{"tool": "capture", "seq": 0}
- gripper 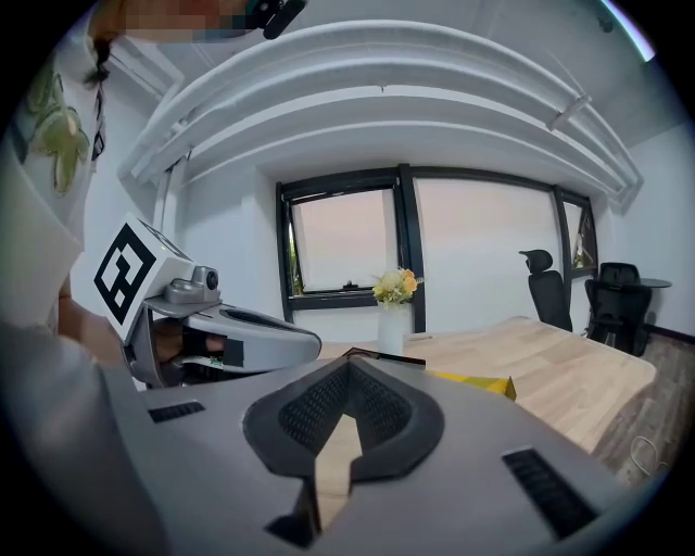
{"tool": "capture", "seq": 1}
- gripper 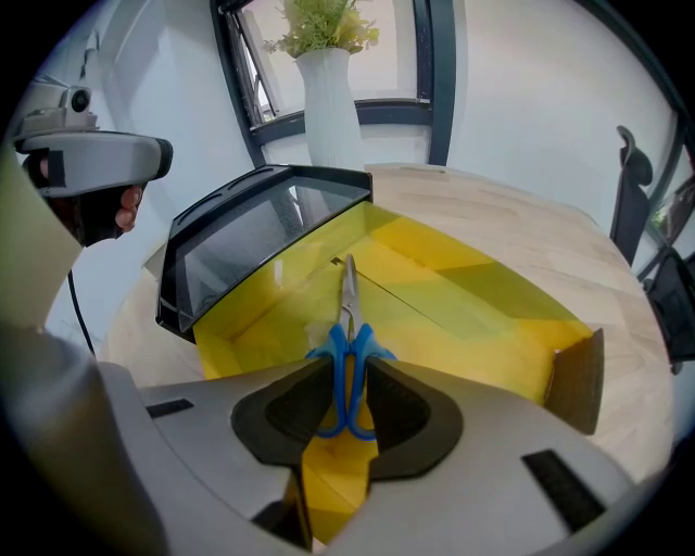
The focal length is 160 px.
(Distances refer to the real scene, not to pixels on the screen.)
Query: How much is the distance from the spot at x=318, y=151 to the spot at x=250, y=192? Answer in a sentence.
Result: It comes to 12.5 centimetres.
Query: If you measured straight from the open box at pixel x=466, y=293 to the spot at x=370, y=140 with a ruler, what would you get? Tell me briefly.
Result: Around 80.8 centimetres.
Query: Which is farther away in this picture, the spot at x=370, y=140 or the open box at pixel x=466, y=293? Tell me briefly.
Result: Farther: the spot at x=370, y=140
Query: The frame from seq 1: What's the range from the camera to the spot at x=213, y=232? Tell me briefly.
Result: 15.2 centimetres from the camera.
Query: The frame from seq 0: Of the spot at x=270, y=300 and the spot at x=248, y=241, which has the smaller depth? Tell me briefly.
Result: the spot at x=248, y=241
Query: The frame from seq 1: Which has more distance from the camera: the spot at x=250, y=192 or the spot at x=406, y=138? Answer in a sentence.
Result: The spot at x=406, y=138 lies farther out.
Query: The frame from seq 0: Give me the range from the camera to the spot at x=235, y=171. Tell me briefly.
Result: Maybe 85.5 centimetres.
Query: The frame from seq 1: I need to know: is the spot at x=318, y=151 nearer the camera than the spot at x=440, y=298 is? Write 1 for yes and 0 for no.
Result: 0
